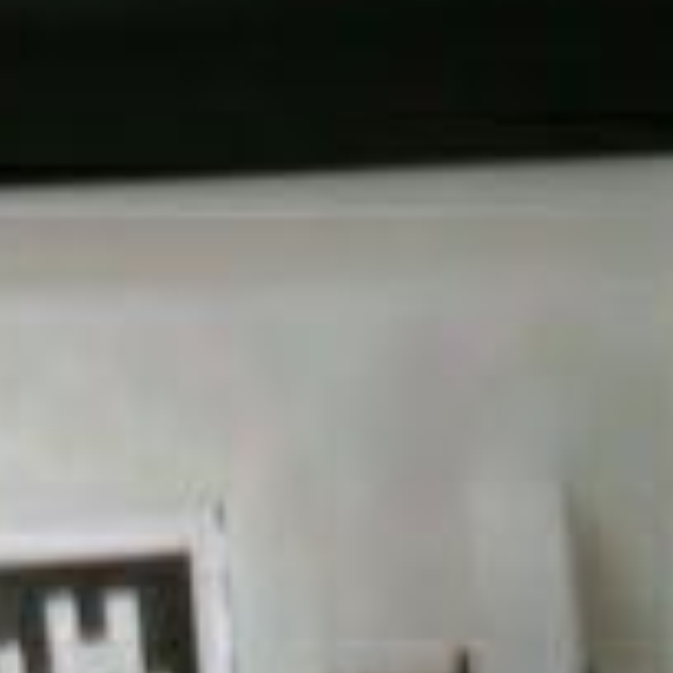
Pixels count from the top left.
Q: How far away from the viewer does the spot at [75, 148] sit (centimeters)? Leave out the unit.
A: 9.6
Q: Kindly provide the distance between the spot at [352, 491] and the spot at [75, 148]. Measure in centimeters. Leave out the unit.
A: 3.3
Q: Where along the depth axis is the spot at [385, 511], counting from the camera (centimeters)? Leave out the unit.
A: 10.6
